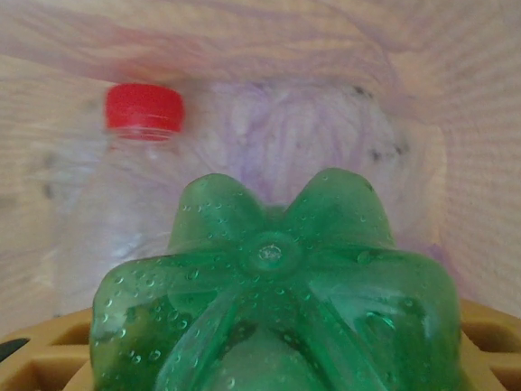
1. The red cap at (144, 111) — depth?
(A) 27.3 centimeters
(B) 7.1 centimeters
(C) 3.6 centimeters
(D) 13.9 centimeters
(D)
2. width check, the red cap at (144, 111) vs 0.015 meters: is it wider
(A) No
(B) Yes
(B)
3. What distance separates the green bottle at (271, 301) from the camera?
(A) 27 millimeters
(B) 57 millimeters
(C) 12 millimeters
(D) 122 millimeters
(B)
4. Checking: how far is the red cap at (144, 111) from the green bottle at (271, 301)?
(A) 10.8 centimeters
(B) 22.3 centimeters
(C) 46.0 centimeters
(A)
